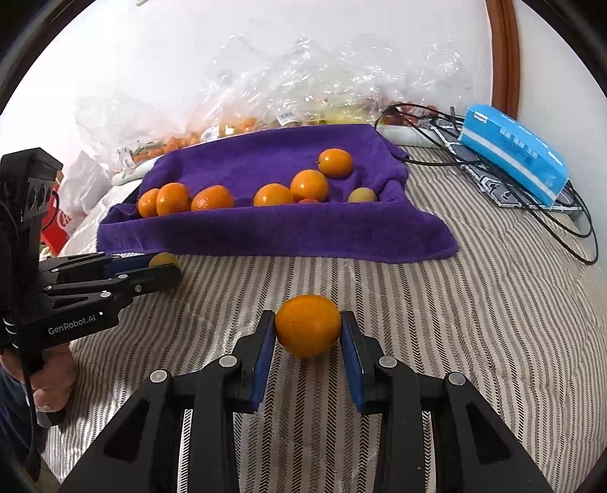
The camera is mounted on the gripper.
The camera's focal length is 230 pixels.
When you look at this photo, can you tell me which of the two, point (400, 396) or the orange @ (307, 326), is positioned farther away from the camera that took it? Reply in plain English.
It would be the orange @ (307, 326).

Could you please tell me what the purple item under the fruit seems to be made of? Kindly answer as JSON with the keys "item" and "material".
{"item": "purple item under the fruit", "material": "soft fabric, like towel cloth"}

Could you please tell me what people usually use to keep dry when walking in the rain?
An umbrella or a raincoat

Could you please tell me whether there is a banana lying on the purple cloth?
No, there is no banana on the purple cloth.

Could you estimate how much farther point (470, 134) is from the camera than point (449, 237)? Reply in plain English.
Looks like 5.8 cm.

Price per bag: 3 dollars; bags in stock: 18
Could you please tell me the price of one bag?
3 dollars

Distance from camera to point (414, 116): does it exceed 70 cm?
No.

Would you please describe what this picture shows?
A black gripper holds an orange fruit above a striped cloth, with more fruit on a purple towel, clear plastic bags and a blue box behind it, and another gripper held by a hand at the left.

